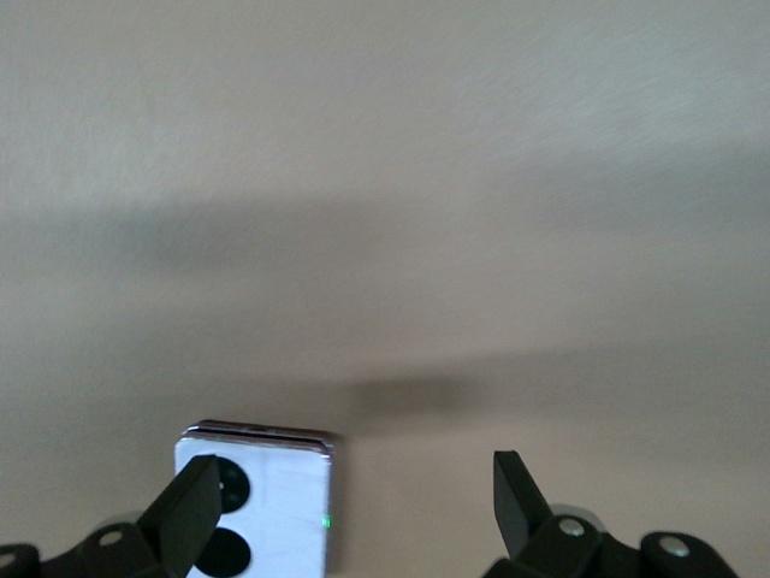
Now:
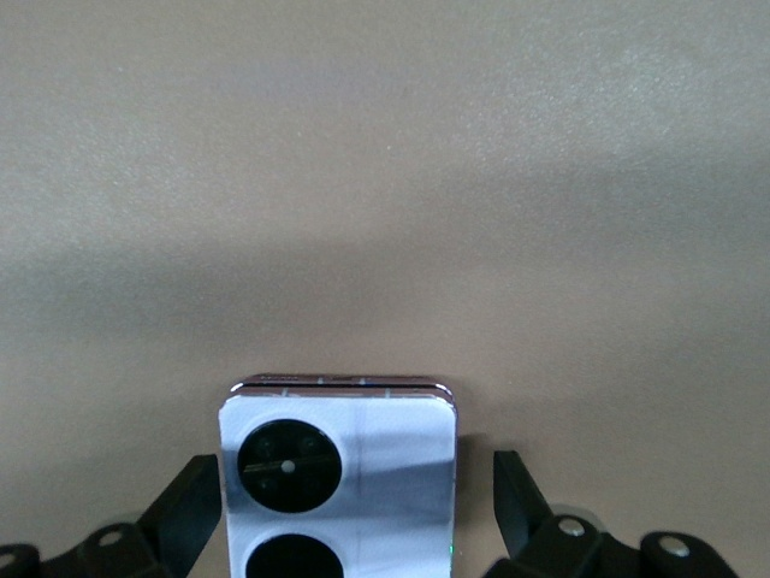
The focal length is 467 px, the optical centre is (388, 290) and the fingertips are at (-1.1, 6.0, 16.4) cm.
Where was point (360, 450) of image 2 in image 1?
[264, 480]
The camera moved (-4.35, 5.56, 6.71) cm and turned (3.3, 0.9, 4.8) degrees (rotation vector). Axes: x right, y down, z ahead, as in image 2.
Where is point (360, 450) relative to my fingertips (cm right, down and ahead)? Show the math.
Same point in image 1: (264, 480)
Lens distortion: small
With the camera's turn undone = (264, 480) rotated by (-3.3, -0.9, -4.8) degrees = (271, 523)
Parallax in x = 271 - 360 = -89 px
Pixels from centre = 271 - 388 = -117 px
Depth = (focal length · move right - pixels from centre · move ahead) / parallax = (467 · (-4.35) - (-117) · 6.71) / (-89) = (-2031.45 - (-785.07)) / (-89) = -1246.38 / (-89) = 14.0 cm
Right of the camera = (x - centre x) · depth / focal length = (360 - 388) · 14.0 / 467 = -0.8 cm
Down from the camera = (y - centre y) · depth / focal length = (450 - 290) · 14.0 / 467 = 4.8 cm
Offset = (right, down, depth) - fingertips = (-0.8, 4.8, 14.0) - (-1.1, 6.0, 16.4) = (0.3, -1.2, -2.4) cm
If I closed now, would that point be between the fingertips? maybe
